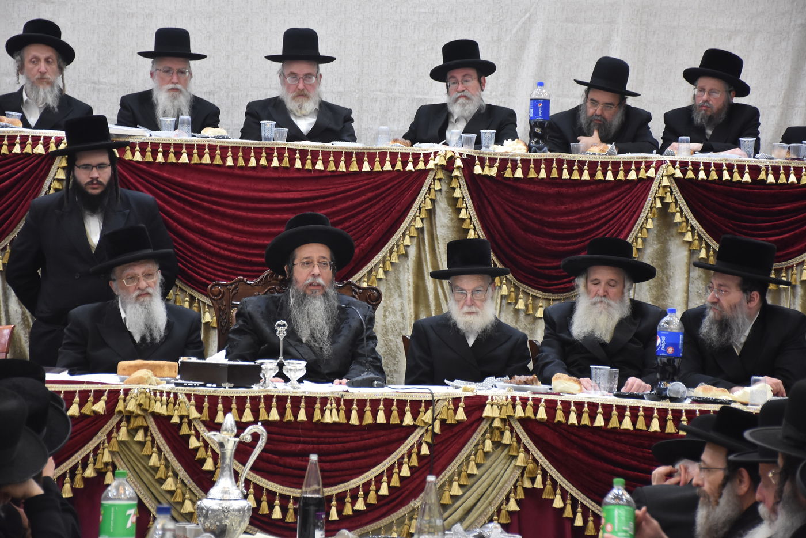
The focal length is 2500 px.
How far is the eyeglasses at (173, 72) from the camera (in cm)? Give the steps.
Endpoints: (151, 70), (192, 74)
Real span: about 18.7 cm
Span in pixels = sqrt((192 - 151)^2 + (74 - 70)^2) = 41 px
Depth = focal length * real span / span in pixels = 2500 * 18.7 / 41 = 1140.2 cm
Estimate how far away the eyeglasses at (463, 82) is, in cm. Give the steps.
Endpoints: (446, 84), (474, 80)
Real span: about 13.0 cm
Span in pixels = sqrt((474 - 446)^2 + (84 - 80)^2) = 28 px
Depth = focal length * real span / span in pixels = 2500 * 13.0 / 28 = 1160.7 cm
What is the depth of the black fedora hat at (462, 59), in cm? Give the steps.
Endpoints: (429, 74), (496, 66)
Real span: about 31.5 cm
Span in pixels = sqrt((496 - 429)^2 + (74 - 66)^2) = 67 px
Depth = focal length * real span / span in pixels = 2500 * 31.5 / 67 = 1175.4 cm
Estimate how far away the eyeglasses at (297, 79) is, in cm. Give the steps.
Endpoints: (284, 78), (317, 78)
Real span: about 15.2 cm
Span in pixels = 317 - 284 = 33 px
Depth = focal length * real span / span in pixels = 2500 * 15.2 / 33 = 1151.5 cm
